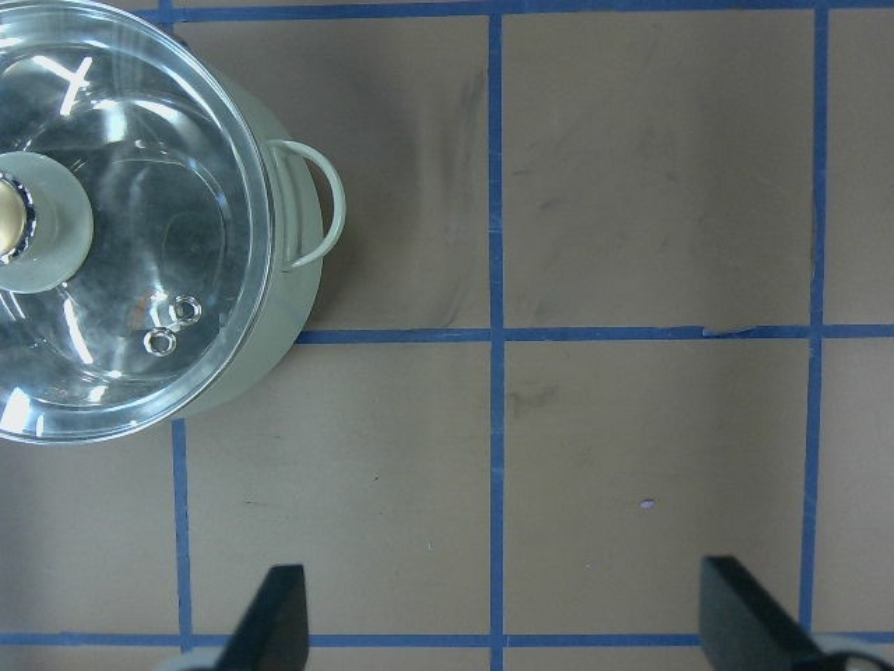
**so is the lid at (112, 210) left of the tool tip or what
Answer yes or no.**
yes

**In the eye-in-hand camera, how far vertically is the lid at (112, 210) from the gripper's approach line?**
4.5 in up

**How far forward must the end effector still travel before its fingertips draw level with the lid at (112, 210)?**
10.2 in

